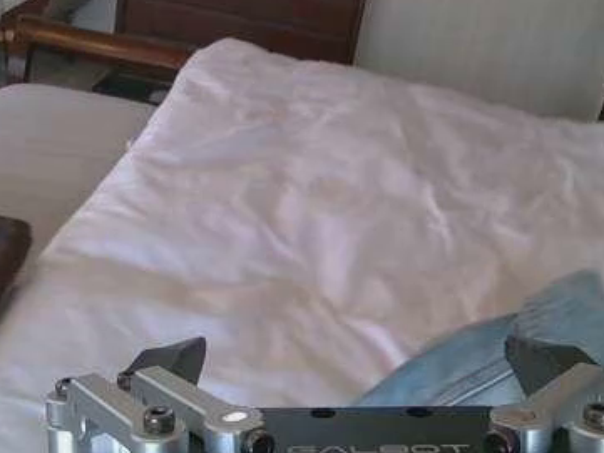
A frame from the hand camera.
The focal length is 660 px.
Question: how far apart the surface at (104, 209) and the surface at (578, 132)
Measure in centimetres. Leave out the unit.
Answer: 139.0

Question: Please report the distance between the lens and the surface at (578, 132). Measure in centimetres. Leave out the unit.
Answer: 173.2

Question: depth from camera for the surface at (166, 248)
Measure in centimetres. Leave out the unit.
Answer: 71.3

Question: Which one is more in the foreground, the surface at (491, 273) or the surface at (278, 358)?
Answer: surface at (278, 358)

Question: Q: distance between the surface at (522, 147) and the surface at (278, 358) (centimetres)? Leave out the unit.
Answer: 103.9

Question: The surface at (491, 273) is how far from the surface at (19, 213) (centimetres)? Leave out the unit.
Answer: 76.7

